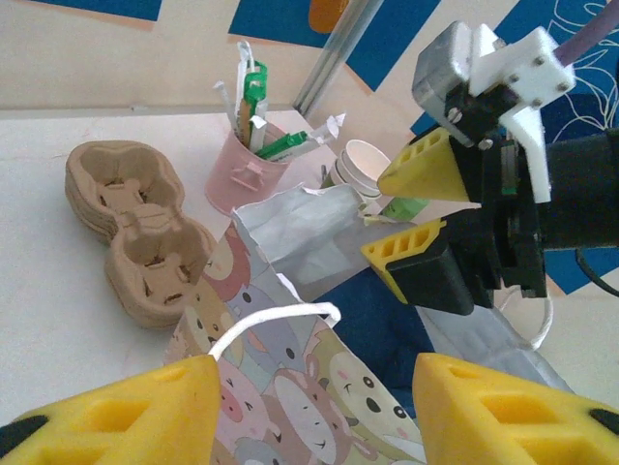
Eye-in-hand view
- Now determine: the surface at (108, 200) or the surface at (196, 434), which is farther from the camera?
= surface at (108, 200)
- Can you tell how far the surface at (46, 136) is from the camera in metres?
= 0.476
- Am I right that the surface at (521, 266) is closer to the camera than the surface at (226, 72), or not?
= Yes.
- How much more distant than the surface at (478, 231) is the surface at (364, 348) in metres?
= 0.087
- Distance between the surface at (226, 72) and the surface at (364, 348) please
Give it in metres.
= 0.594
